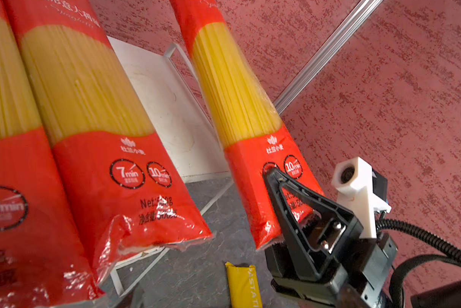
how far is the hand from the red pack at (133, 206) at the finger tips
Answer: about 0.082 metres
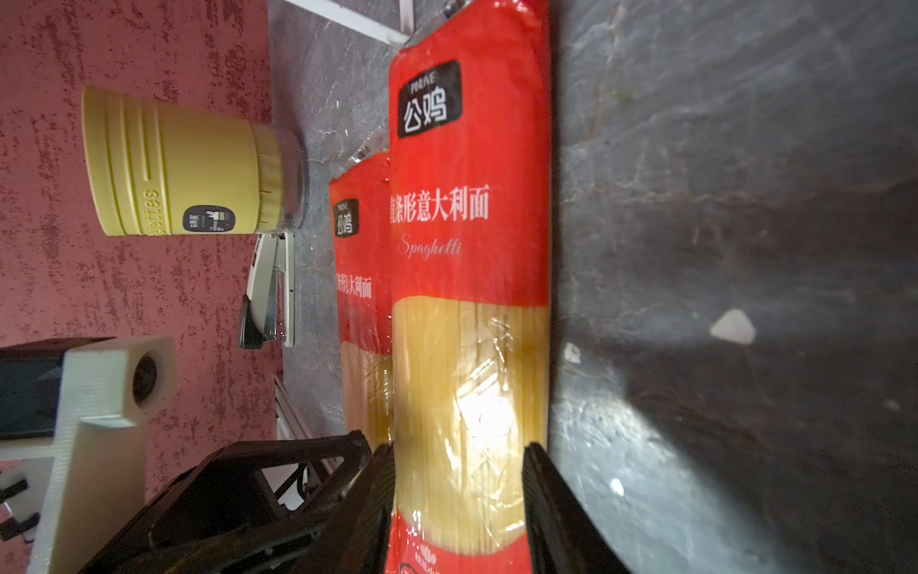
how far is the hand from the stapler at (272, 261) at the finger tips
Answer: about 0.375 metres
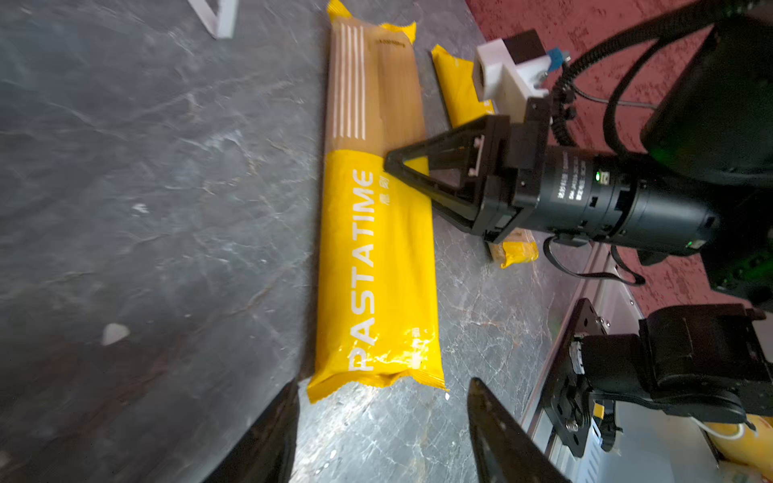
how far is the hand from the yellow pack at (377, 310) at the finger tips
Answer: about 0.079 metres
